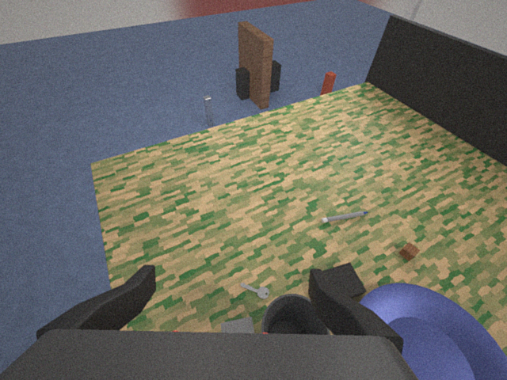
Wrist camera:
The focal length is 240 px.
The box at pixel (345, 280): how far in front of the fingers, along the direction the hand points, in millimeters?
243
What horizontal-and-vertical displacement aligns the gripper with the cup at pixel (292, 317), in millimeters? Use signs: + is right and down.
77, 183
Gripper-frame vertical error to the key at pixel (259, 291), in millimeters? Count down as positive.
171
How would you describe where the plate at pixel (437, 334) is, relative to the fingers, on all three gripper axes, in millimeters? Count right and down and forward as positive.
313, 216, 195
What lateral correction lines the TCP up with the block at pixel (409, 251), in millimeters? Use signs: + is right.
312
